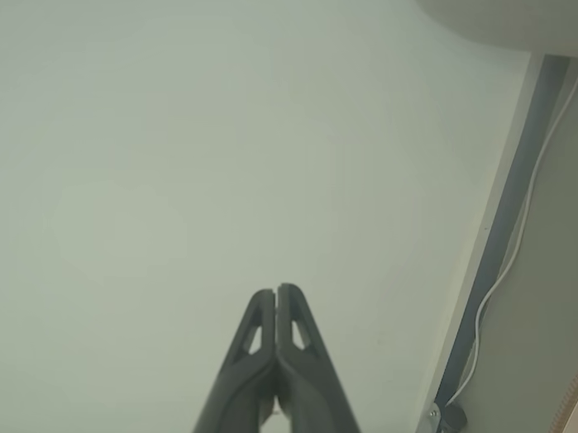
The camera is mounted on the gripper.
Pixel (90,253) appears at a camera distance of 66.2 cm.
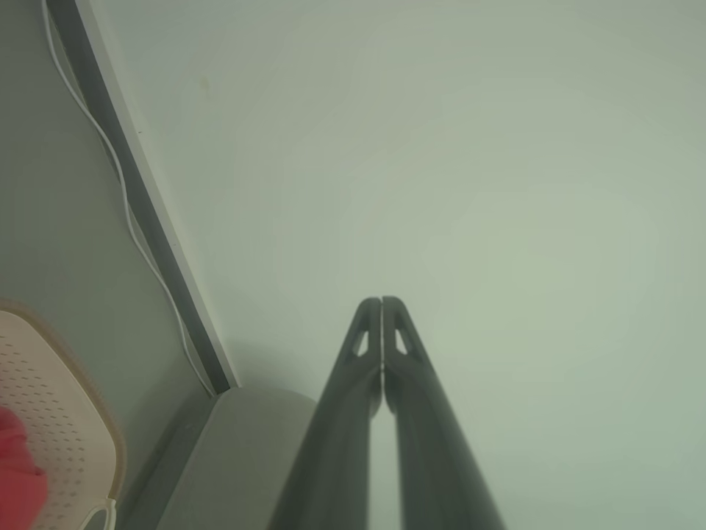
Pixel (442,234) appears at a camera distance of 65.7 cm.
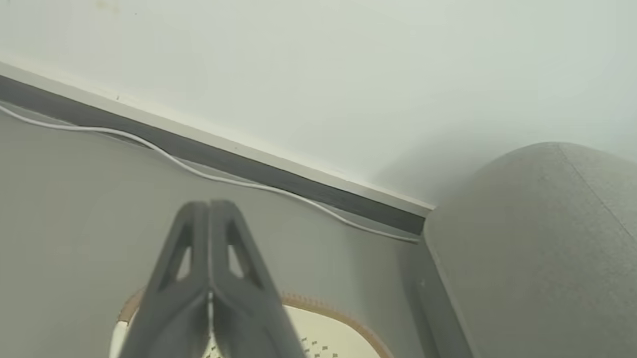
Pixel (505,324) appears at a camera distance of 63.0 cm.
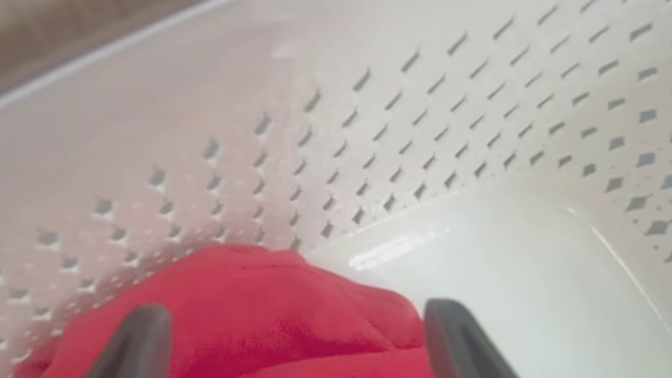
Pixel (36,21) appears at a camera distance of 10.2 cm.
